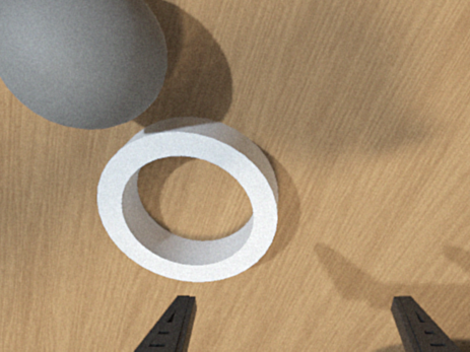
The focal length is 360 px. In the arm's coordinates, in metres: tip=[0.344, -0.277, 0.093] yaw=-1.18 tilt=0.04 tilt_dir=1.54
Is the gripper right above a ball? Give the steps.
Ball: pixel (78, 53)
Going straight down, the gripper lands at: (292, 180)
Offset right in the picture: about -0.079 m
Offset up in the picture: about 0.083 m
Picture right, in the arm's axes = (cos(yaw), sin(yaw)) = (cos(-1.18), sin(-1.18)) = (0.381, -0.925)
Picture up, in the arm's axes = (-sin(yaw), cos(yaw)) = (0.925, 0.381)
Move = offset right * picture right + offset up * picture up = -0.079 * (0.381, -0.925) + 0.083 * (0.925, 0.381) = (0.047, 0.105) m
New position = tip + move = (0.344, -0.277) + (0.047, 0.105) = (0.391, -0.172) m
Distance to move = sqrt(0.047^2 + 0.105^2) = 0.115 m
Lined up (within 0.02 m)? 0.115 >= 0.02, so no
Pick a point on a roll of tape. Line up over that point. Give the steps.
Roll of tape: pixel (166, 244)
Going straight down, the gripper lands at: (292, 180)
Offset right in the picture: about -0.079 m
Offset up in the picture: about -0.044 m
Picture right, in the arm's axes = (cos(yaw), sin(yaw)) = (cos(-1.18), sin(-1.18)) = (0.381, -0.925)
Picture up, in the arm's axes = (-sin(yaw), cos(yaw)) = (0.925, 0.381)
Move = offset right * picture right + offset up * picture up = -0.079 * (0.381, -0.925) + (-0.044) * (0.925, 0.381) = (-0.071, 0.056) m
New position = tip + move = (0.344, -0.277) + (-0.071, 0.056) = (0.273, -0.221) m
Distance to move = sqrt((-0.071)^2 + 0.056^2) = 0.090 m
Lined up to begin with (within 0.02 m)? 0.090 >= 0.02, so no
